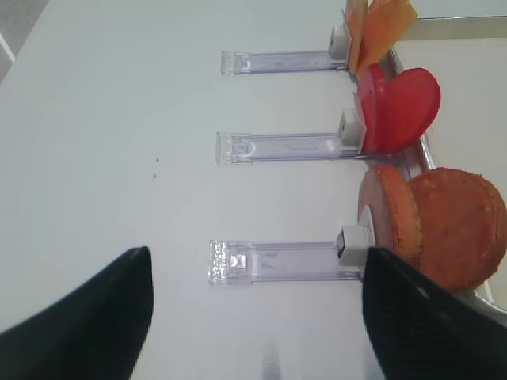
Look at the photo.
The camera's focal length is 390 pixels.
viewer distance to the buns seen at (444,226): 0.28 meters
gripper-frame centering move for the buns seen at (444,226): 0.14 meters to the right; 0.07 meters down
